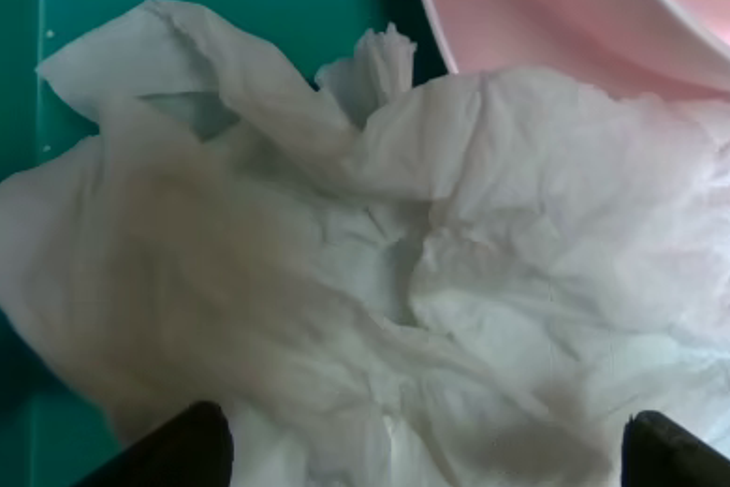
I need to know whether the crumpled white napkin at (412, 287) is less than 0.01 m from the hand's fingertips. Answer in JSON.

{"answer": false}

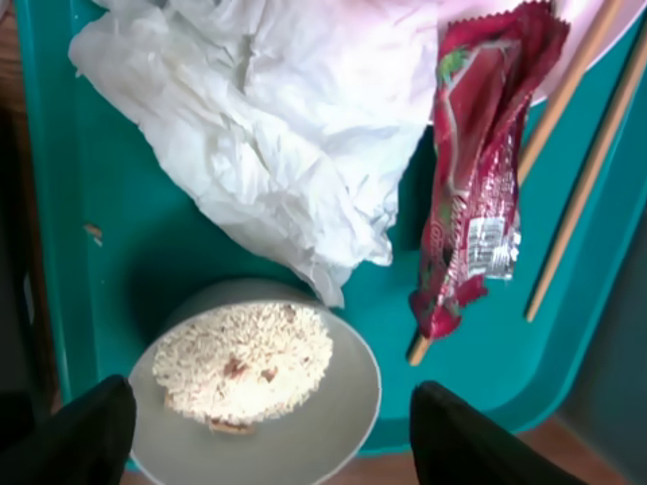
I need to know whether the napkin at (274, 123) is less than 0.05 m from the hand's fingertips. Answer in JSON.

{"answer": false}

